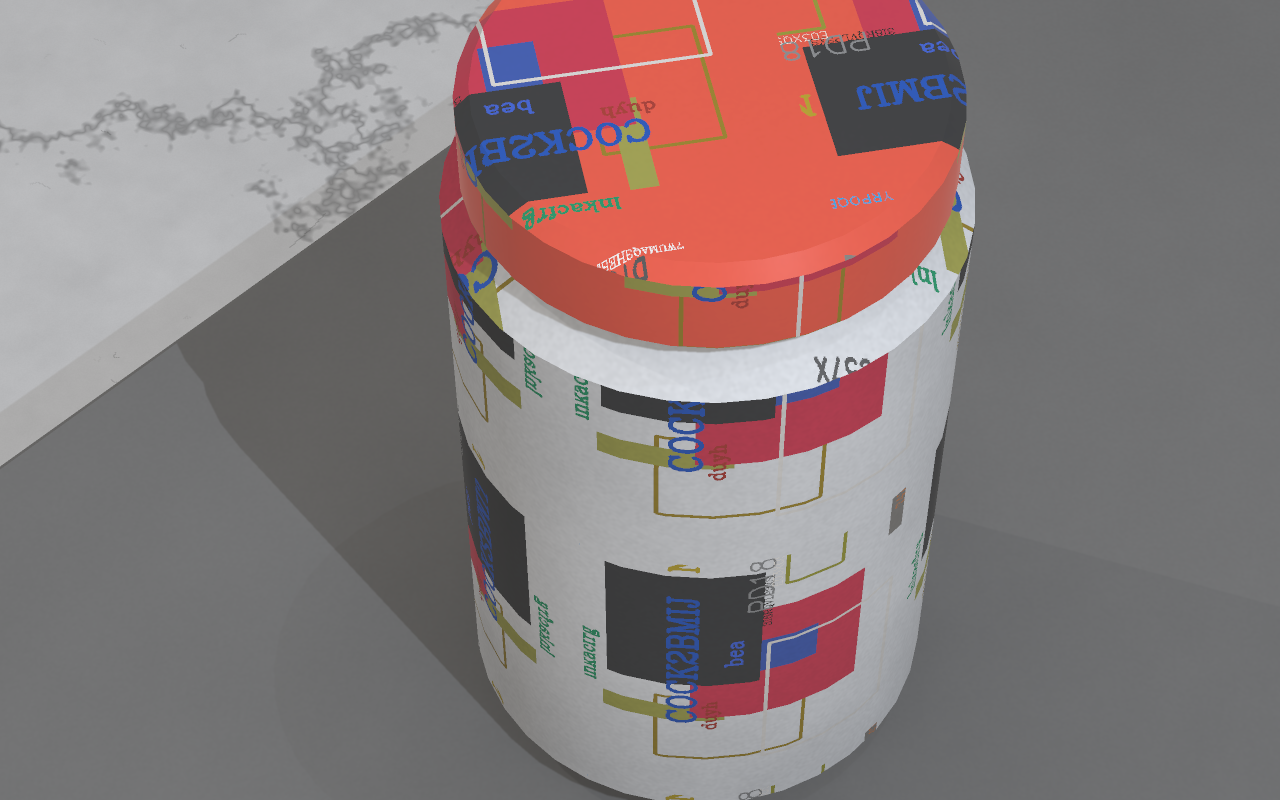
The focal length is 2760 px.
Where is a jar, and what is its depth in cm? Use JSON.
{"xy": [703, 372], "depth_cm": 32.8}
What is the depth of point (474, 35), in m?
0.34
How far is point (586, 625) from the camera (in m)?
0.37
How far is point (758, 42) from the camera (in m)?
0.34
